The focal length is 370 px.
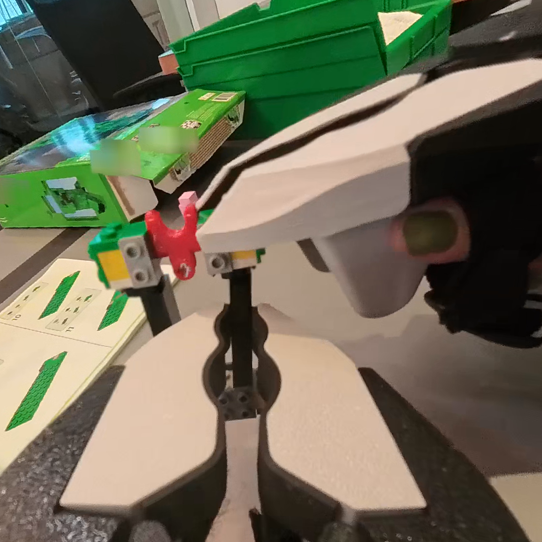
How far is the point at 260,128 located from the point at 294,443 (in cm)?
52.6

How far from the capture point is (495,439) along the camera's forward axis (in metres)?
0.162

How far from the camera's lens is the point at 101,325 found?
0.289 meters

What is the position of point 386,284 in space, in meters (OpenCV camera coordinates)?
(0.035, 0.005, 0.119)

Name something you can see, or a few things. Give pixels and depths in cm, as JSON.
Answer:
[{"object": "green set box", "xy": [69, 174], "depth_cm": 41.3}, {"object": "small lego model", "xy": [116, 254], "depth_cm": 11.2}]

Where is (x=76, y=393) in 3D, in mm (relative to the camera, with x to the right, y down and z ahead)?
(-135, 85, 232)

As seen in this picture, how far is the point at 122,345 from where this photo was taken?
0.865ft

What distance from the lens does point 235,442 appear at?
0.184m

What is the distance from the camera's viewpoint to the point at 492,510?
6.0 centimetres

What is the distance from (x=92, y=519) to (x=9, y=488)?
0.017m

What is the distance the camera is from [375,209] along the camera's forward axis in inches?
3.73

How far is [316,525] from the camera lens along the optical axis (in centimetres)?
6.3

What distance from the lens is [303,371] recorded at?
9.2 cm

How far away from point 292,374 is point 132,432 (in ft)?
0.132

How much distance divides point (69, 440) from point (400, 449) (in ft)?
0.220
